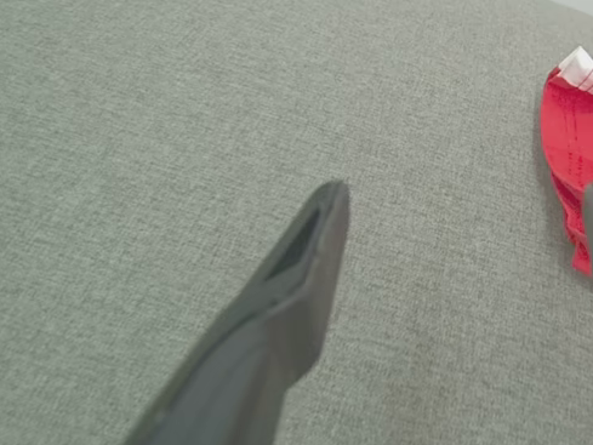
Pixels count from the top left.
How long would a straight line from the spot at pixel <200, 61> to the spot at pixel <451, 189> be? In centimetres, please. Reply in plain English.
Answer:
About 12.2 centimeters apart.
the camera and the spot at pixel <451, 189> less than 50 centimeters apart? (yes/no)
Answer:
Yes.
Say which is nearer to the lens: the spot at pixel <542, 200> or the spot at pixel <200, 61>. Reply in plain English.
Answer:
The spot at pixel <542, 200>, it seems.
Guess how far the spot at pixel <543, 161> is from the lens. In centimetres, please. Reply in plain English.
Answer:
24.7 centimeters.
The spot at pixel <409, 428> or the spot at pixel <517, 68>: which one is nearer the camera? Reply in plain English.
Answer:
The spot at pixel <409, 428> is closer.
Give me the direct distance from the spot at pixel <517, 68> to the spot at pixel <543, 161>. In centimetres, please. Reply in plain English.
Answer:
~7.5 centimeters
